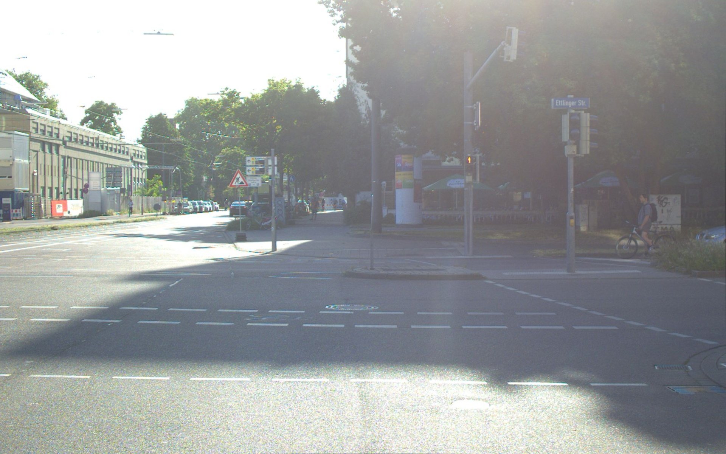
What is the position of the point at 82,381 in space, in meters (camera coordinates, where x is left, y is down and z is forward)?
(2.42, 1.37, 11.29)

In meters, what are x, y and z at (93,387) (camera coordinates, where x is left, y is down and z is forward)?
(2.24, 1.37, 10.87)

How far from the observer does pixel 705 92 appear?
42.1m

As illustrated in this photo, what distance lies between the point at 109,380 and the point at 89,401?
3.83 feet

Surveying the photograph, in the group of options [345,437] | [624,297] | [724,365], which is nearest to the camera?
[345,437]

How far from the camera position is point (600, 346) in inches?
573

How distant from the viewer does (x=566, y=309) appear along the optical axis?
18.9m

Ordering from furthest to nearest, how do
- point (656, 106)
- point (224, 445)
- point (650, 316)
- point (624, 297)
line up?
point (656, 106) > point (624, 297) > point (650, 316) > point (224, 445)

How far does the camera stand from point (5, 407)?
32.2 feet

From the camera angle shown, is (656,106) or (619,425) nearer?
(619,425)

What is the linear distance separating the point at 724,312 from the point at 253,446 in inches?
455

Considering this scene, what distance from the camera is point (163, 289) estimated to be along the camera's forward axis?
852 inches

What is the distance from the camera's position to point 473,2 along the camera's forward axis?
49.9m

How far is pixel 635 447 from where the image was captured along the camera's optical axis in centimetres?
864

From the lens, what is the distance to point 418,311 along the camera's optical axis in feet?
60.6

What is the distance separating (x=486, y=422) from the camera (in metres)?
9.53

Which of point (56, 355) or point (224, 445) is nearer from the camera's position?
point (224, 445)

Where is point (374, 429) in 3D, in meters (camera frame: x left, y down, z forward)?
(-0.10, 1.45, 9.10)

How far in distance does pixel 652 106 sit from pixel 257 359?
34.1 meters

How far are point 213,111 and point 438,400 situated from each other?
69214mm

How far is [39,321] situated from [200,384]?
5.93 m

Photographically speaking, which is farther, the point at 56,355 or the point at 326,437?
the point at 56,355

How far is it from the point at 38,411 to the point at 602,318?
32.5 ft
